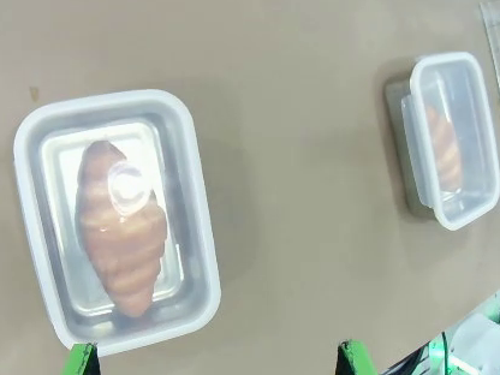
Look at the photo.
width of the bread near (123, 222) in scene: 73 millimetres
